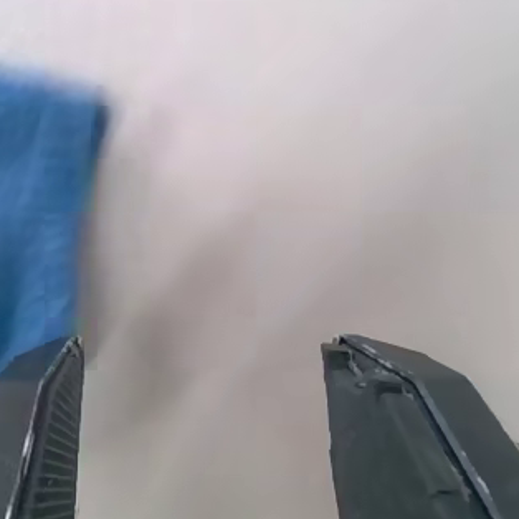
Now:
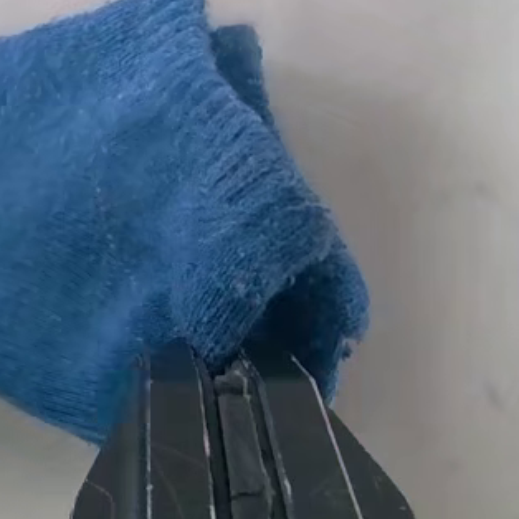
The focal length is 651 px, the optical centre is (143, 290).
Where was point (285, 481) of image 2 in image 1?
on the gripper
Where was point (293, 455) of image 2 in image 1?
on the gripper
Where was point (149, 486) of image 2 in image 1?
on the gripper
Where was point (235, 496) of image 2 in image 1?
on the gripper
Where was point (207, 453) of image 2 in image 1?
on the gripper
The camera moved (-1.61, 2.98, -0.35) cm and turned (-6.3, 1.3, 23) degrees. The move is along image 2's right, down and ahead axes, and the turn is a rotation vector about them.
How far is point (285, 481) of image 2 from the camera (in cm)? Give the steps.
Same point in image 1: it moves with the camera, so can't triangulate
Estimated depth ≈ 6.3 cm
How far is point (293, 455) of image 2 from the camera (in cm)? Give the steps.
Same point in image 1: it moves with the camera, so can't triangulate
Estimated depth ≈ 6.6 cm
